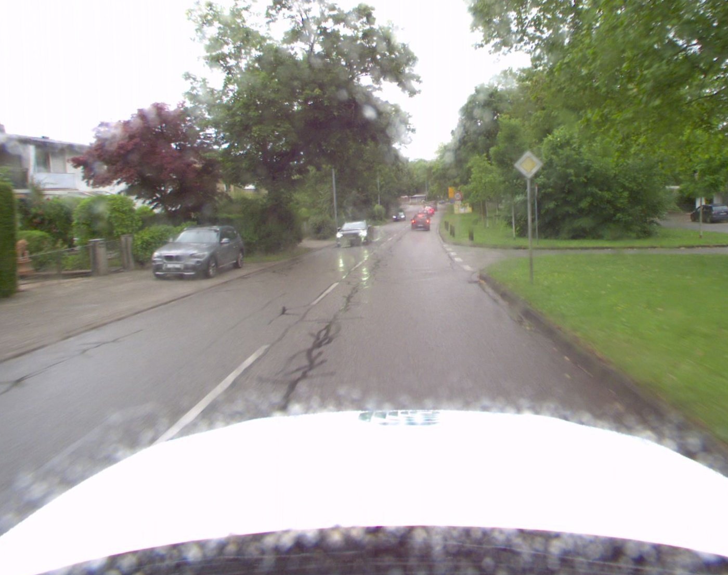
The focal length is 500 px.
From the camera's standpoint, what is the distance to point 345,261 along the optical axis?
1802 centimetres

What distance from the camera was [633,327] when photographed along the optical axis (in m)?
5.88

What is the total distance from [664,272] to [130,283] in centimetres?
1346

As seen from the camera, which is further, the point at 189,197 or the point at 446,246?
the point at 446,246

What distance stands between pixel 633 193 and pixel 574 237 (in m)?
3.97

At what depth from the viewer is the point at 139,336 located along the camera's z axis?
7.77 metres

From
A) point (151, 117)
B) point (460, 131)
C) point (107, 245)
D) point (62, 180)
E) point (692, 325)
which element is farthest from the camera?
point (460, 131)

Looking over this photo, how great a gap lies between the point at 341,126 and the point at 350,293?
13.5 meters

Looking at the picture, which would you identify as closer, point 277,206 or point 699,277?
point 699,277

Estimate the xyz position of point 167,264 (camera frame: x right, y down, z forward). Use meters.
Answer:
(-5.69, -0.73, 15.16)

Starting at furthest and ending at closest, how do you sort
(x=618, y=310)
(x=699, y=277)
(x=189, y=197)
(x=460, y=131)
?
1. (x=460, y=131)
2. (x=189, y=197)
3. (x=699, y=277)
4. (x=618, y=310)

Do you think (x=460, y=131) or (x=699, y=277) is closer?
(x=699, y=277)

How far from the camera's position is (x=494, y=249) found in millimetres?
22342

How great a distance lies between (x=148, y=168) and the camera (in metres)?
22.3

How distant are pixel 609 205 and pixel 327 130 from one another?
53.2 feet

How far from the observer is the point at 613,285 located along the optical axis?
893cm

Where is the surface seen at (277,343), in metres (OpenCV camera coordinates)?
(-1.05, 0.66, 6.50)

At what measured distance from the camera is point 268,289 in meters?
12.1

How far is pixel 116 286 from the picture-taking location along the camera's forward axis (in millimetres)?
14158

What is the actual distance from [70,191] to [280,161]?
1109 centimetres

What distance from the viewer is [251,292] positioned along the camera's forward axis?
39.0 ft

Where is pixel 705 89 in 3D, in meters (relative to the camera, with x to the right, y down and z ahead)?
(13.19, -7.49, 17.87)

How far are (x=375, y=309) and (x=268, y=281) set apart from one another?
6079mm
